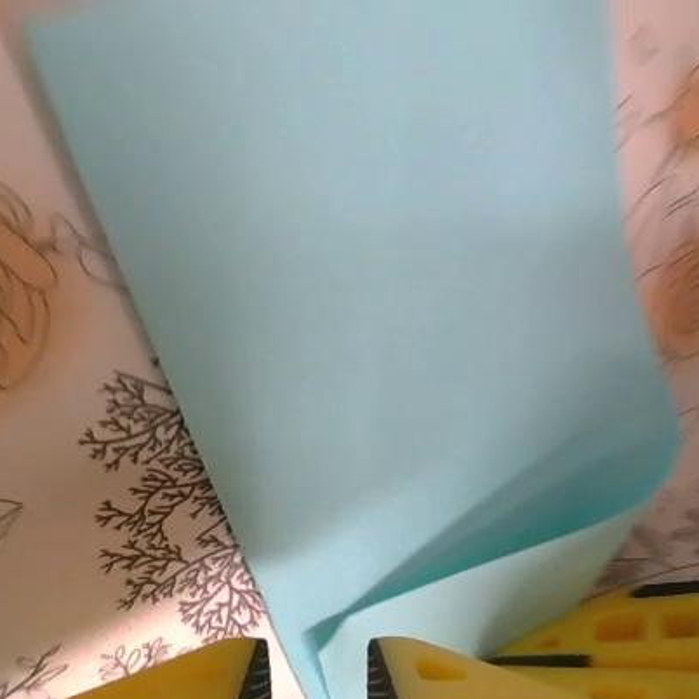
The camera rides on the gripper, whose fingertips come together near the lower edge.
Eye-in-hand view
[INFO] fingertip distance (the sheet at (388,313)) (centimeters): 5.6
